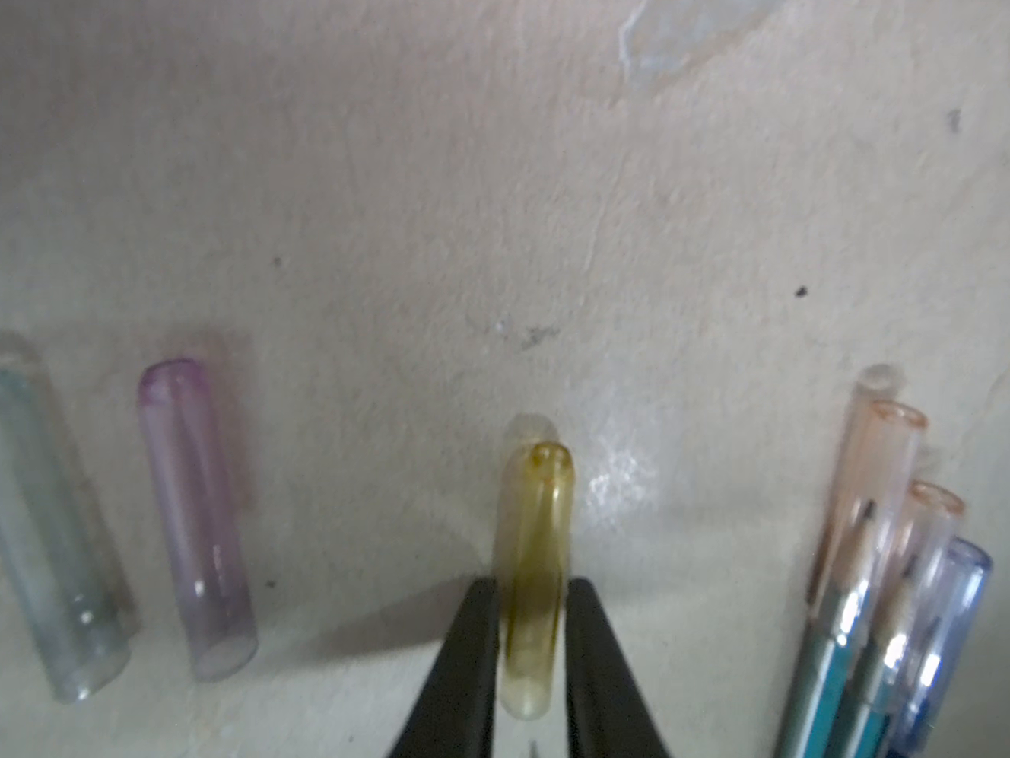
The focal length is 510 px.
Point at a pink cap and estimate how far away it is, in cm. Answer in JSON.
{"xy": [196, 516], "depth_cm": 7.9}
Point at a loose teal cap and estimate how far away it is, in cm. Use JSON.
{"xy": [36, 538], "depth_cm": 7.9}
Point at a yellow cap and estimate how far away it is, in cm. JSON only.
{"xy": [534, 506], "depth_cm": 8.9}
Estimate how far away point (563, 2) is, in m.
0.08
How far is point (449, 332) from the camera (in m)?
0.08
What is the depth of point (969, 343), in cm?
10.1
